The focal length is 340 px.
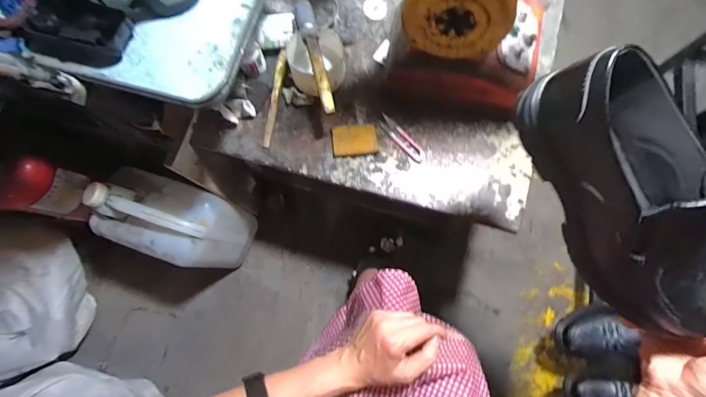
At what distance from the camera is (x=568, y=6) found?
3.337ft

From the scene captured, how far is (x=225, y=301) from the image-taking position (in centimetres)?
87.3

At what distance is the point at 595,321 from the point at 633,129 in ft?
1.809

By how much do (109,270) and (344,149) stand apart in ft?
2.410

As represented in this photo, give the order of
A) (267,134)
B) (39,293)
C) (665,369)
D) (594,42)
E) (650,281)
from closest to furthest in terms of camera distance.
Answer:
(650,281) → (665,369) → (267,134) → (39,293) → (594,42)

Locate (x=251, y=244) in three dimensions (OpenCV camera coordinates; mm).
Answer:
(-268, 122, 895)

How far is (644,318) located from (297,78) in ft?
1.771

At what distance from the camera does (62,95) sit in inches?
14.99

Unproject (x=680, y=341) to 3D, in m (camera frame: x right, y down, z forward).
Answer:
(0.297, 0.130, 0.308)

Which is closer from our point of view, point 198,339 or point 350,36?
point 350,36

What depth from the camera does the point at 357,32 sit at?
1.947 feet

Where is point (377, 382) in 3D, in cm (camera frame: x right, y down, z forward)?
(2.7, 20.3, 37.3)

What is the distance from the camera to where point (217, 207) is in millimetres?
675

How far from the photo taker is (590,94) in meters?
0.250

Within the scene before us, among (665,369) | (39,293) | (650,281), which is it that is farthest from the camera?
(39,293)

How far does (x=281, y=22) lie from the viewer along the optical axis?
0.556m

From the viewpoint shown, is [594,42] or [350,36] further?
[594,42]

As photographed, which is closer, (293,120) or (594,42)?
(293,120)

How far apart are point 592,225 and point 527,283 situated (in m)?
0.677

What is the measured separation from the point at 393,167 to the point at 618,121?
0.305m

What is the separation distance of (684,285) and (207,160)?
2.119ft

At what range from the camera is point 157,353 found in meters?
0.866

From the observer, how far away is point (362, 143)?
55.6cm
